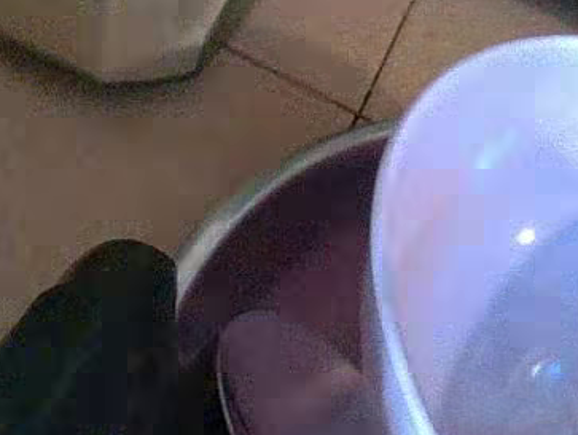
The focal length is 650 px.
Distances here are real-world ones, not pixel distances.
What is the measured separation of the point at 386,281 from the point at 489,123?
5.9 centimetres

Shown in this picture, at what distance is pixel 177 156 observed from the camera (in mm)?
176

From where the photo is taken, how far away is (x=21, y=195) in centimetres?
15.8

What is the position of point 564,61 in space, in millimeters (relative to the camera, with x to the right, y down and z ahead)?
(60, -34, 135)

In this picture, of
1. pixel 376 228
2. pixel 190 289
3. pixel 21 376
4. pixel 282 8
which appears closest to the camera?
pixel 21 376

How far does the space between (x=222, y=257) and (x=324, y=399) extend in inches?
1.41

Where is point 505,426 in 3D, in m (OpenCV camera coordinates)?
(0.047, 0.045, 0.133)

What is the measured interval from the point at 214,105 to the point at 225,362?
0.090m

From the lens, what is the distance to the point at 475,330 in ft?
0.467

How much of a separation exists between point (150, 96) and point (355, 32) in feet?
0.257

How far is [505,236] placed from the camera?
147 mm

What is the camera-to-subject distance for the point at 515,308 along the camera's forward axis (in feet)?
0.479

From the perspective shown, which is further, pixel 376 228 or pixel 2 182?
pixel 2 182

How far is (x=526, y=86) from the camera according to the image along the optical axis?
13.4cm

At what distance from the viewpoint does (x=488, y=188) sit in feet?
0.465

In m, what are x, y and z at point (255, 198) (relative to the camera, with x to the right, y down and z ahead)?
(-0.007, -0.004, 0.143)

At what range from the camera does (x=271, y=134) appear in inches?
7.40

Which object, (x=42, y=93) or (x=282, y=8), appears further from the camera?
(x=282, y=8)

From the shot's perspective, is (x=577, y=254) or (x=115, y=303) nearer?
(x=115, y=303)

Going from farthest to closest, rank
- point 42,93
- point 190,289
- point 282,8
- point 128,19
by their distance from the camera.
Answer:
point 282,8 > point 42,93 > point 128,19 > point 190,289

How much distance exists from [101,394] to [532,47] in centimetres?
10.7

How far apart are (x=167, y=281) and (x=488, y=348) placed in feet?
0.269

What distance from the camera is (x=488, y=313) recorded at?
0.474ft
